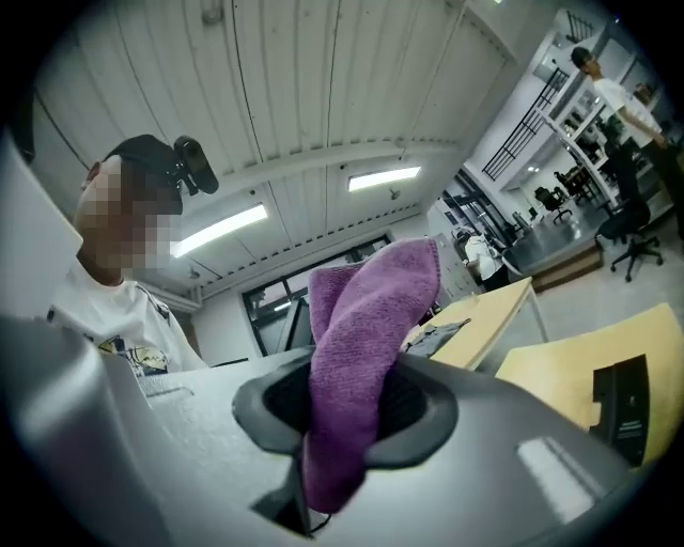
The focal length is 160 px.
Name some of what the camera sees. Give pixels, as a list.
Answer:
- cloth [369,319]

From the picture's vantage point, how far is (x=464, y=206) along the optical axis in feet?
15.418

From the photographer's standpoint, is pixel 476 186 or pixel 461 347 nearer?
pixel 461 347

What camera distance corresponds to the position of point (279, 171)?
1.350 metres

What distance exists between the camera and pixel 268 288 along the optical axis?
10.143 ft

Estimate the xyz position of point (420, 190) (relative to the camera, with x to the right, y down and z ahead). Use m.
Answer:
(1.588, -1.816, 3.191)

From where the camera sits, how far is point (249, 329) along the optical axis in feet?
8.370

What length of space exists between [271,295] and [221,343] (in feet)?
4.255

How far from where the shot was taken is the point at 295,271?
3276 mm

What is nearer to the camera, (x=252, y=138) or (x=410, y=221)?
(x=252, y=138)

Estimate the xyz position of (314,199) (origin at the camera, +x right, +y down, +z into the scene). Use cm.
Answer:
(-47.0, -103.6, 213.9)

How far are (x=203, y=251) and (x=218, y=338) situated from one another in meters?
1.563

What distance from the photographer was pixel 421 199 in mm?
3558

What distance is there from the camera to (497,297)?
94.1cm

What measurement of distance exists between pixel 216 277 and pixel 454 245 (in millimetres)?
5112

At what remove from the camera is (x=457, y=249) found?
11.259 feet

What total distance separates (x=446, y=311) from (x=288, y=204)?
2.268m

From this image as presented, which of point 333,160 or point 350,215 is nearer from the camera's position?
point 333,160
